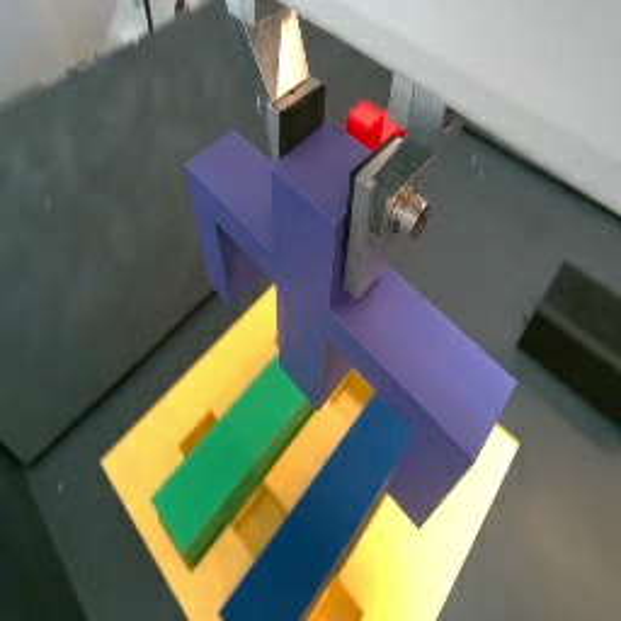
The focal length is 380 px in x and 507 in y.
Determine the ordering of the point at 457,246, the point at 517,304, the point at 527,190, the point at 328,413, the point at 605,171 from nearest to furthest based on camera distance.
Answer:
the point at 605,171 → the point at 328,413 → the point at 517,304 → the point at 457,246 → the point at 527,190

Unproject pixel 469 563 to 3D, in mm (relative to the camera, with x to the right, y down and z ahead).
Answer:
(135, 152, 305)

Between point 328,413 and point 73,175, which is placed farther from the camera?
point 73,175

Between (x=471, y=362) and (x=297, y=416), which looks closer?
(x=471, y=362)

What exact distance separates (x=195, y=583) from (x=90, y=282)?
0.235m

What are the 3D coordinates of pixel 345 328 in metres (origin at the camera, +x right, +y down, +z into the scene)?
(0.016, 0.004, 0.145)

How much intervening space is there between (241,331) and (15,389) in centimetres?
20.3

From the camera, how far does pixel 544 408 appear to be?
0.368 metres

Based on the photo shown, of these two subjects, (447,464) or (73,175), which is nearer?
(447,464)

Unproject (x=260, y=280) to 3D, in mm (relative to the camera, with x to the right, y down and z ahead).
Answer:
(-50, -29, 447)

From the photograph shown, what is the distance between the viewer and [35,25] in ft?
2.124

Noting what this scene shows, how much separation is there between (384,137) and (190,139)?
22.7 cm

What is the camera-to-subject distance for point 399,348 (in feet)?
0.464

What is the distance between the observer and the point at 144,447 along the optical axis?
0.297m

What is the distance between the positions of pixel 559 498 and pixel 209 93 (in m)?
0.455

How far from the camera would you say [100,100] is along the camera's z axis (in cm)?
36.2

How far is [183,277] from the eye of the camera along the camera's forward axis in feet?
1.354

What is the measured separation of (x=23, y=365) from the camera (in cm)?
33.7

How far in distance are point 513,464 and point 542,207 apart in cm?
29.5

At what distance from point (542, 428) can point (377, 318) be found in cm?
30.2

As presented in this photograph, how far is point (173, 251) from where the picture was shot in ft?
1.334

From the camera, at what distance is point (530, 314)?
1.384 ft

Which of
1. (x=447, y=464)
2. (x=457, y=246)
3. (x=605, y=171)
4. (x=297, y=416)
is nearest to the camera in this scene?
(x=605, y=171)
